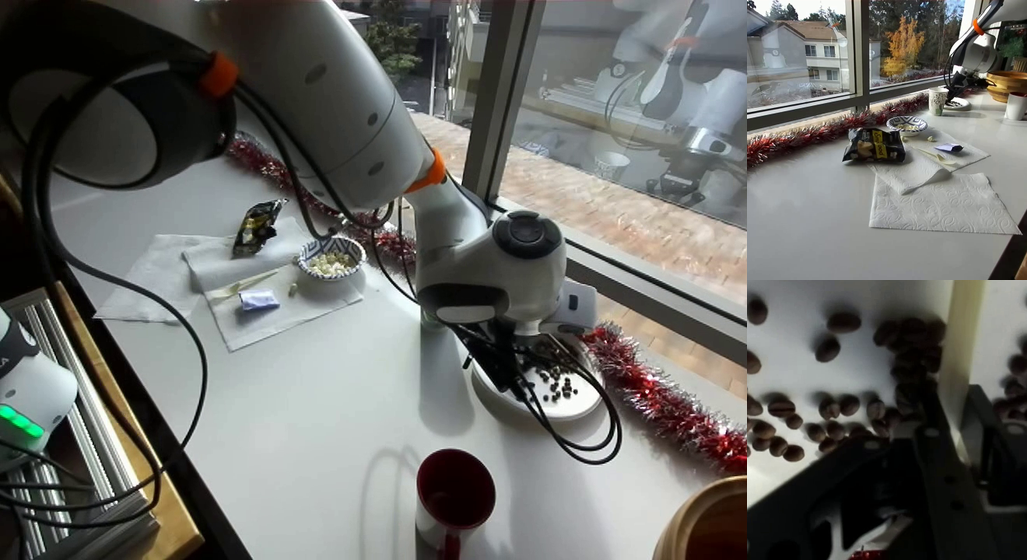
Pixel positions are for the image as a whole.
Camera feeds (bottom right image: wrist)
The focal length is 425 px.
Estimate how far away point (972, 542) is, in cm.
7.5
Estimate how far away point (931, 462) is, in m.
0.105
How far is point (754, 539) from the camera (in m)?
0.086
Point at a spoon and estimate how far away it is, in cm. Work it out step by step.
Pixel: (966, 303)
Opposite edges: (942, 355), (972, 358)
Size in pixels = sqrt((972 - 942)**2 + (358 - 355)**2) = 30 px
True size ~ 1.0 cm
Distance from the camera = focal length * true size / size in pixels = 425 * 1.0 / 30 = 14.2 cm
